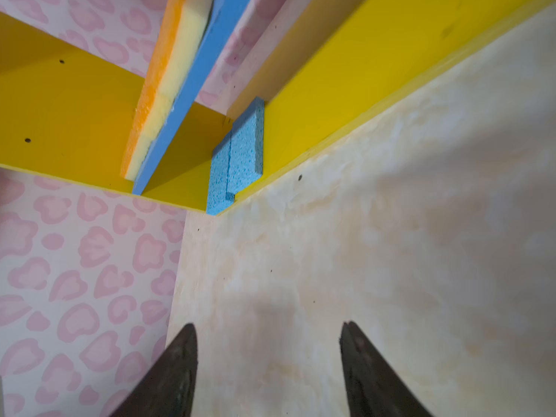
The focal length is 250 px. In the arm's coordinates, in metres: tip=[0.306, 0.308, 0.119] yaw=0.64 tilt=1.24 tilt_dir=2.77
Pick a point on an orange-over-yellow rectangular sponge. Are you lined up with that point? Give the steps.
Orange-over-yellow rectangular sponge: at (188, 7)
Spot straight below the gripper: (420, 333)
Offset right in the image ≈ -0.005 m
Offset up in the image ≈ 0.157 m
Image right, in the arm's axes = (cos(yaw), sin(yaw)) = (cos(0.64), sin(0.64)) = (0.802, 0.597)
Image up, in the arm's axes = (-sin(yaw), cos(yaw)) = (-0.597, 0.802)
Move = offset right · image right + offset up · image up = -0.005 · (0.802, 0.597) + 0.157 · (-0.597, 0.802) = (-0.098, 0.123) m
Goal = tip + move = (0.306, 0.308) + (-0.098, 0.123) = (0.208, 0.431) m
Distance to move = √((-0.098)² + 0.123²) = 0.157 m
Lined up (within 0.02 m)? 0.157 ≥ 0.02, so no
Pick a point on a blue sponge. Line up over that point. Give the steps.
Blue sponge: at (248, 126)
Spot straight below the gripper: (420, 333)
Offset right in the image ≈ -0.160 m
Offset up in the image ≈ 0.247 m
Image right, in the arm's axes = (cos(yaw), sin(yaw)) = (cos(0.64), sin(0.64)) = (0.802, 0.597)
Image up, in the arm's axes = (-sin(yaw), cos(yaw)) = (-0.597, 0.802)
Move = offset right · image right + offset up · image up = -0.160 · (0.802, 0.597) + 0.247 · (-0.597, 0.802) = (-0.276, 0.103) m
Goal = tip + move = (0.306, 0.308) + (-0.276, 0.103) = (0.030, 0.411) m
Distance to move = √((-0.276)² + 0.103²) = 0.295 m
Lined up already (within 0.02 m)? 0.295 ≥ 0.02, so no
